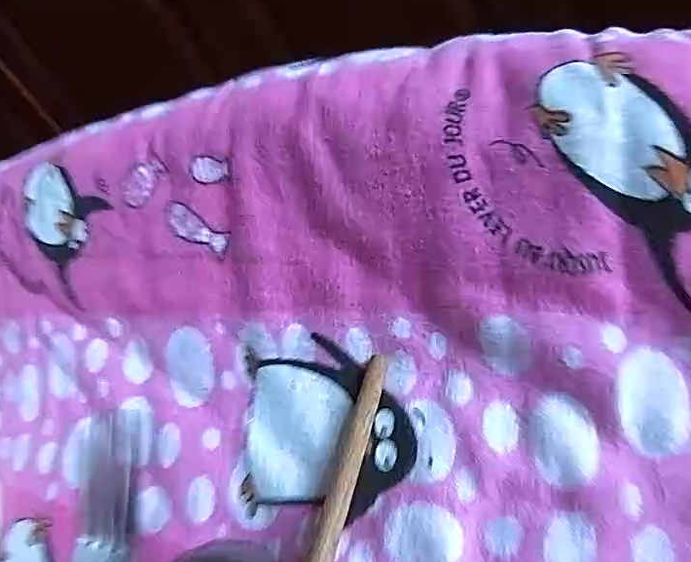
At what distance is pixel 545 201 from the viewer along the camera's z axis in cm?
13.8

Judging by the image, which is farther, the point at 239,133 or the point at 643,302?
the point at 239,133

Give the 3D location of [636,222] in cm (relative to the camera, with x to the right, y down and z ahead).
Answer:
(6.7, -1.7, 12.9)

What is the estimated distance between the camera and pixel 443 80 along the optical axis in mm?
152

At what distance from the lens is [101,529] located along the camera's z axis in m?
0.16

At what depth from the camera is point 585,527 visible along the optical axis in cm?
11.6

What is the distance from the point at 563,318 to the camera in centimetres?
13.6

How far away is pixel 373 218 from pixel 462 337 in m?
0.04

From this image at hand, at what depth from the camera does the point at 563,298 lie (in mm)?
136

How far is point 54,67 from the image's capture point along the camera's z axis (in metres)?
0.89

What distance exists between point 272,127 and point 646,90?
0.10 m

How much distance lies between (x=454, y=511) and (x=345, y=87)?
115mm

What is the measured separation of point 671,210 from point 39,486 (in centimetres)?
21.1

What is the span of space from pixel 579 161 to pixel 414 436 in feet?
0.26

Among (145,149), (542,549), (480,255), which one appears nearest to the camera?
(542,549)

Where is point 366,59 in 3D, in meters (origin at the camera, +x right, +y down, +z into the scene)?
(0.007, -0.065, 0.168)

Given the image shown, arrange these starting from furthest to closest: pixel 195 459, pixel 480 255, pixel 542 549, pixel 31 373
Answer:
pixel 31 373 → pixel 195 459 → pixel 480 255 → pixel 542 549

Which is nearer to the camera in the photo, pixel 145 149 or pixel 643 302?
pixel 643 302

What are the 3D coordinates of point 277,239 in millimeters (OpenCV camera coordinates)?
(-19, -12, 171)

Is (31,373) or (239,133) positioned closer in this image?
(239,133)

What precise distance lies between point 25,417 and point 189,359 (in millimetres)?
84

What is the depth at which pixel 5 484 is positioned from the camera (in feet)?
0.63

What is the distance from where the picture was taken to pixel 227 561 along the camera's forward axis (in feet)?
0.46
